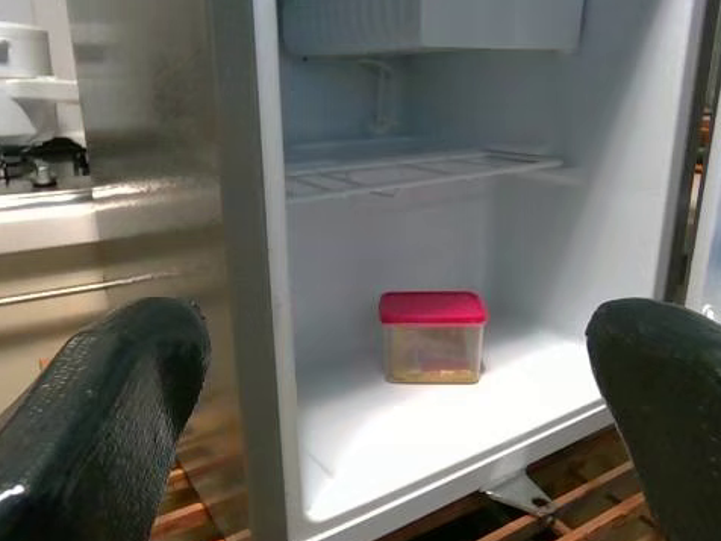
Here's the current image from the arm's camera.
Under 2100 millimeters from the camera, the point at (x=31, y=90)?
yes
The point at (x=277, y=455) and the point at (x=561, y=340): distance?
Best guess: 353 millimeters.
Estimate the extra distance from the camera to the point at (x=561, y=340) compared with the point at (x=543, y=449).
Roughly 119 millimeters.
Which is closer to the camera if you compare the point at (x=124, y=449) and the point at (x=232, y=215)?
The point at (x=124, y=449) is nearer.
